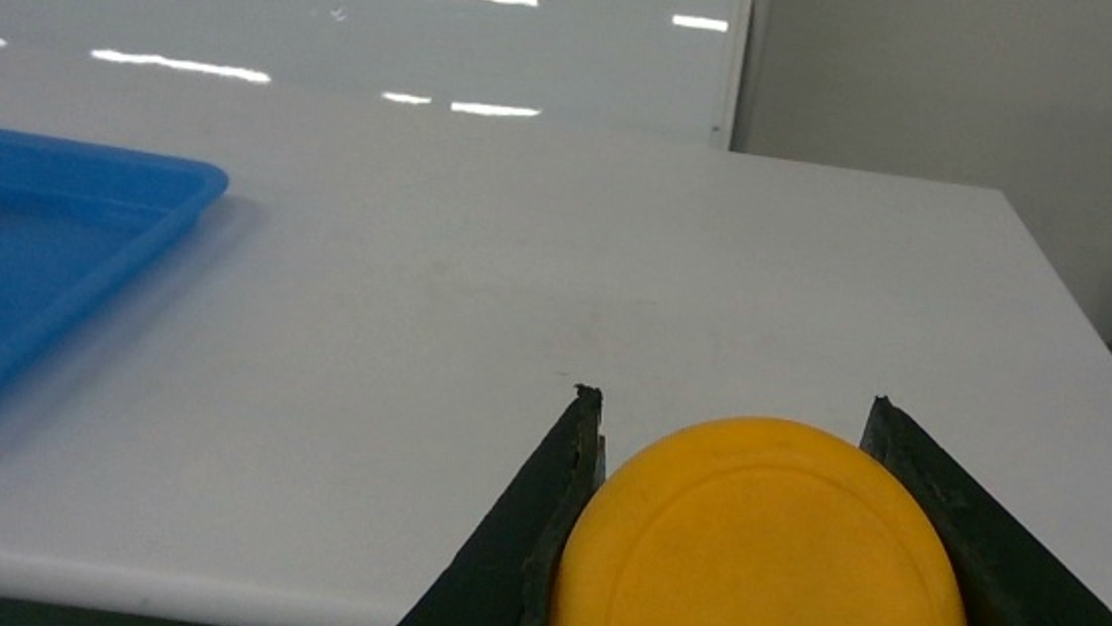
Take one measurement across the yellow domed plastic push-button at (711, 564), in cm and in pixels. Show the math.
True size: about 3.5 cm
Edges: (560, 564), (949, 564)
Size in the image = 949 - 560 = 389 px
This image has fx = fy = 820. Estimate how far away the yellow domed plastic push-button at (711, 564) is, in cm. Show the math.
Depth = focal length * true size / size in the image = 820 * 3.5 / 389 = 7.4 cm
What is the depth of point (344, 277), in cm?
50.4
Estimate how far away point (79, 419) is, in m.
0.383
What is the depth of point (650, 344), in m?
0.490
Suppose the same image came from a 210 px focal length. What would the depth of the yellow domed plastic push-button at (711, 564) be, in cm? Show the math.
Depth = focal length * true size / size in the image = 210 * 3.5 / 389 = 1.9 cm
